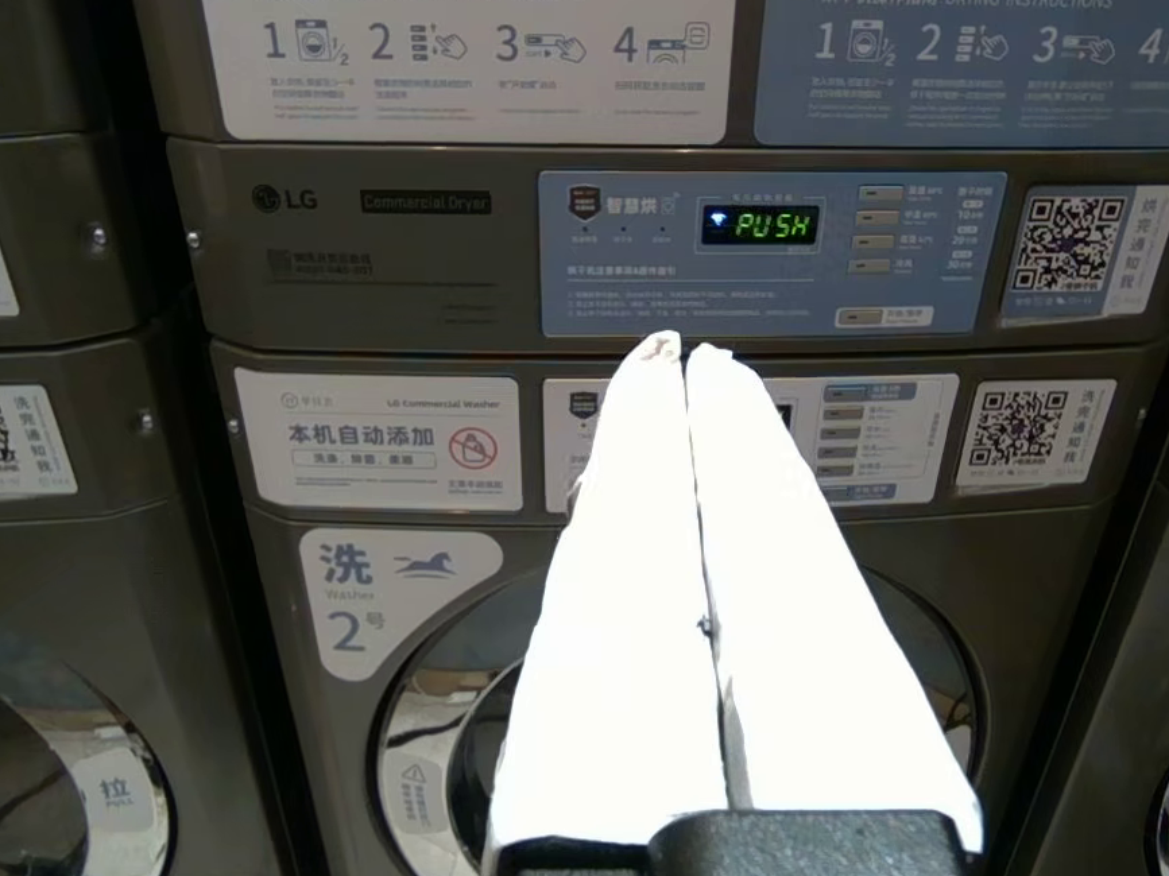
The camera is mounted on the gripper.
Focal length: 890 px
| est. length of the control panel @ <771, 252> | 27.8 cm. |
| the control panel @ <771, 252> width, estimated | 10.2 cm. |
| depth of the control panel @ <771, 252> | 53.4 cm. |
